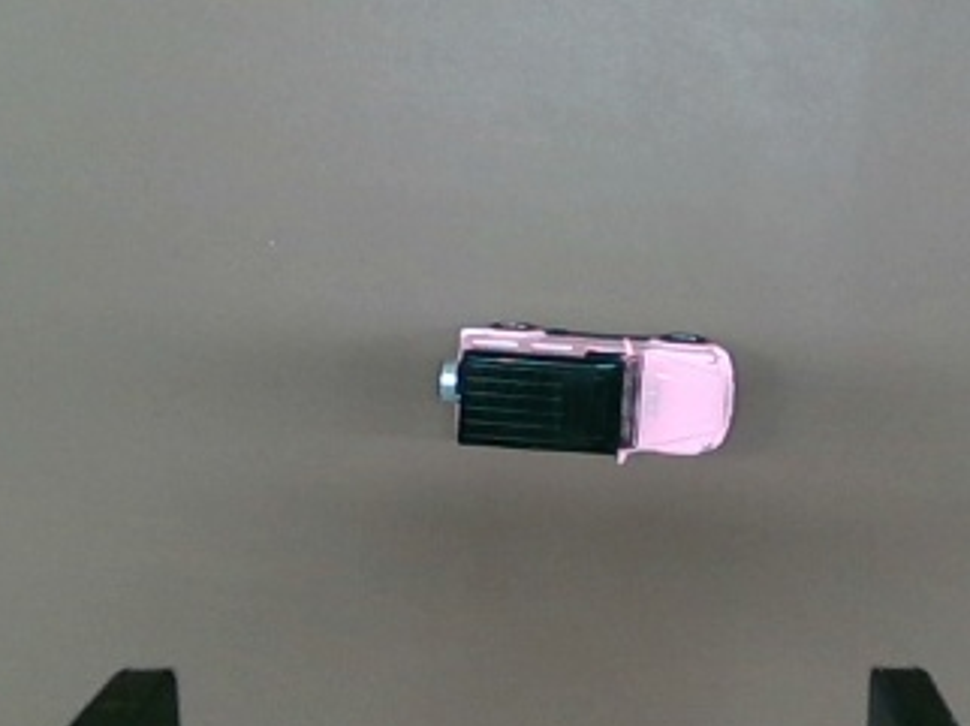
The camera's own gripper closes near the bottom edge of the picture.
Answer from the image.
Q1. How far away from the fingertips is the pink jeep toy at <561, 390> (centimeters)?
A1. about 33.9 cm

